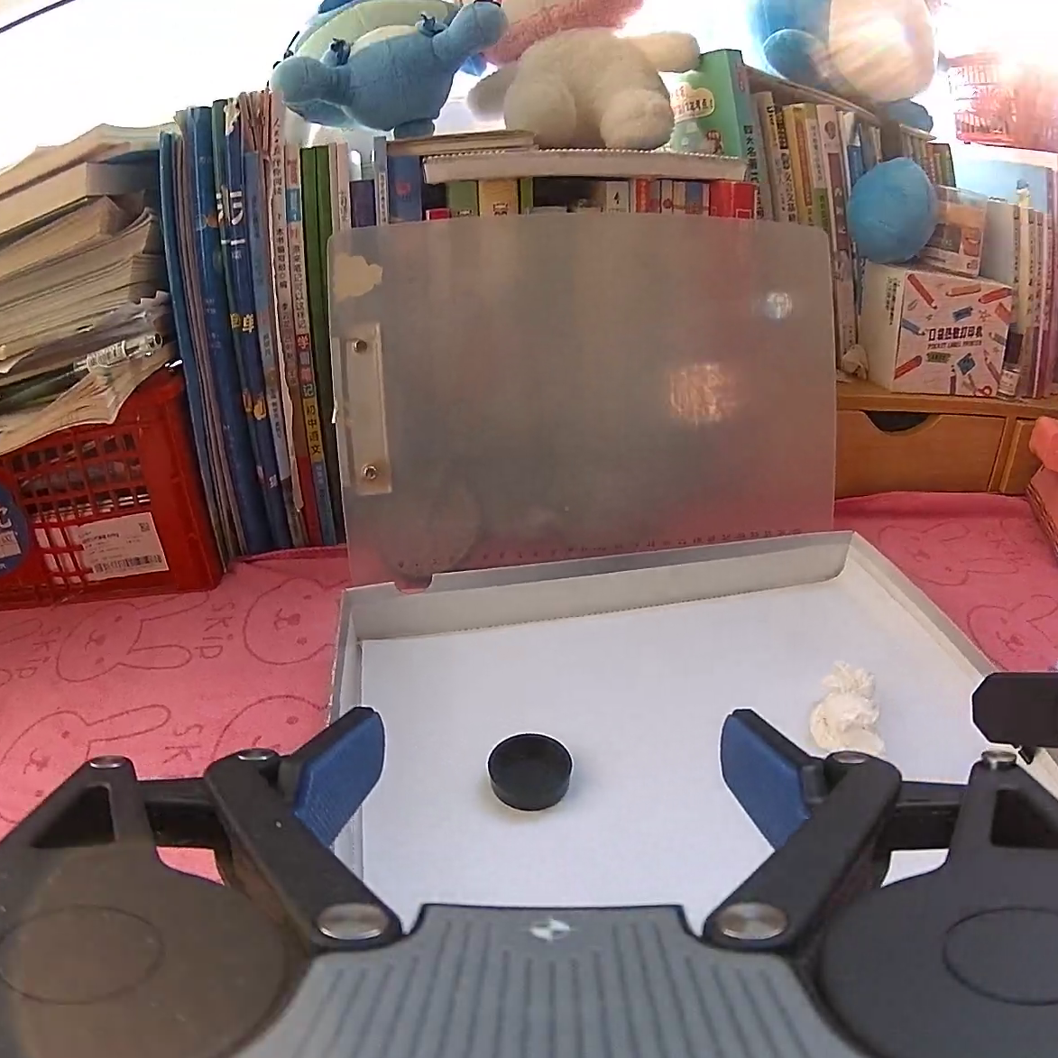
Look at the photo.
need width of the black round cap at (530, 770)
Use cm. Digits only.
3.3
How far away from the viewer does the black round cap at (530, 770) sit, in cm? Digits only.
26.2
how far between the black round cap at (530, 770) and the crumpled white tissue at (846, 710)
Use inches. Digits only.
5.5
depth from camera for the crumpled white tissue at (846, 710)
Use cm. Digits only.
27.4
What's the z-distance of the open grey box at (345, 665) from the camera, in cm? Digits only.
29.7
